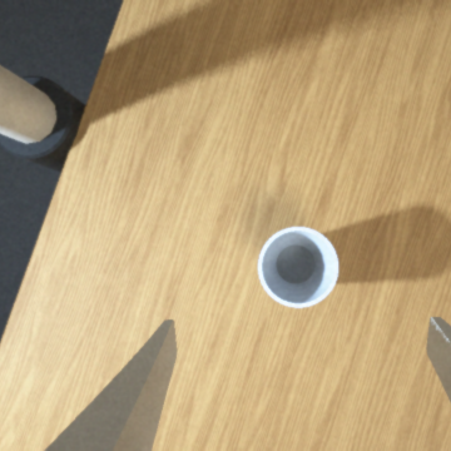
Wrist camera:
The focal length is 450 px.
The lateral shift required before the jaws line up with the spot at pixel (367, 139) is 10 cm to the right.
The picture puts the cup at (298, 267) at a depth of 47 cm.
Compared with the jaws, the spot at pixel (169, 127) is off to the left.
Relative to the gripper's fingertips, the spot at pixel (385, 396) is positioned 11 cm to the right, 24 cm down and 25 cm forward.
